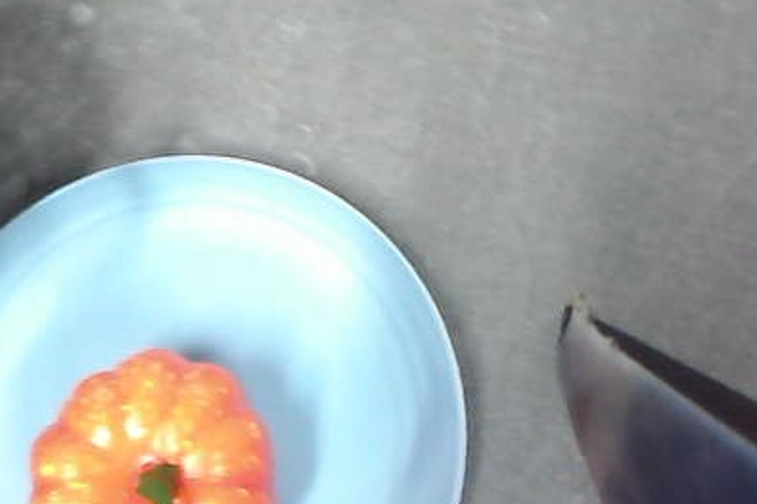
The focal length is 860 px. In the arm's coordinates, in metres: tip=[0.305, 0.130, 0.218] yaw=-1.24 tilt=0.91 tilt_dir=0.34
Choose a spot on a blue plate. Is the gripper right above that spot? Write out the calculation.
Blue plate: at (227, 261)
Where the gripper would land: (262, 500)
Offset right in the picture ≈ -0.015 m
Offset up in the picture ≈ 0.097 m
Picture right, in the arm's axes = (cos(yaw), sin(yaw)) = (cos(-1.24), sin(-1.24)) = (0.325, -0.946)
Picture up, in the arm's axes = (-sin(yaw), cos(yaw)) = (0.946, 0.325)
Move = offset right * picture right + offset up * picture up = -0.015 * (0.325, -0.946) + 0.097 * (0.946, 0.325) = (0.087, 0.046) m
Goal = tip + move = (0.305, 0.130) + (0.087, 0.046) = (0.392, 0.176) m
Length of the move = sqrt(0.087^2 + 0.046^2) = 0.098 m
Lined up (within 0.02 m)? 0.098 >= 0.02, so no
